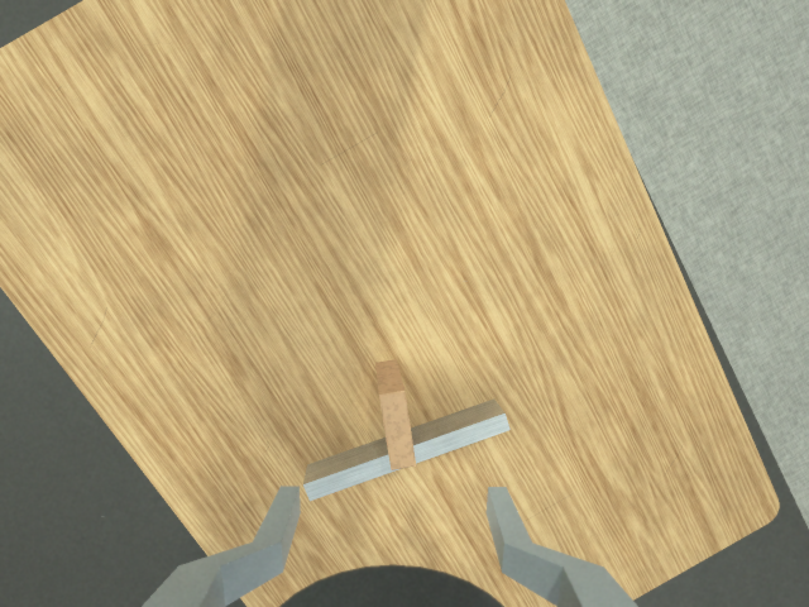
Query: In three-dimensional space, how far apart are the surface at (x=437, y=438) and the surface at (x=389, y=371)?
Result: approximately 5 cm
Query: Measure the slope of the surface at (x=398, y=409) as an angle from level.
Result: approximately 1 degree
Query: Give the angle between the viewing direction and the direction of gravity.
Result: approximately 11 degrees
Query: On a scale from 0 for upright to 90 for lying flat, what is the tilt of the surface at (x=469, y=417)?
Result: approximately 1 degree
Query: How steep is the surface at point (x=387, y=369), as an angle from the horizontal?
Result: approximately 90 degrees
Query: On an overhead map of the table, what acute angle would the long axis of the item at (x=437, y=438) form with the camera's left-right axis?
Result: approximately 18 degrees
